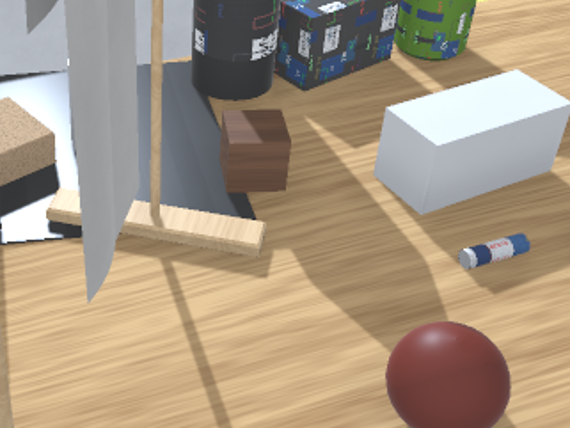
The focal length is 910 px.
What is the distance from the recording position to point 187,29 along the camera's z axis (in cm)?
127.3

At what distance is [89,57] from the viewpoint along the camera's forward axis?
0.399m

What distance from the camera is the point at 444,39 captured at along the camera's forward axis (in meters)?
0.892

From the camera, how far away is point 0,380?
1.238 ft

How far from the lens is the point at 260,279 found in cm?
64.1

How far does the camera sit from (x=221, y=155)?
0.736 metres
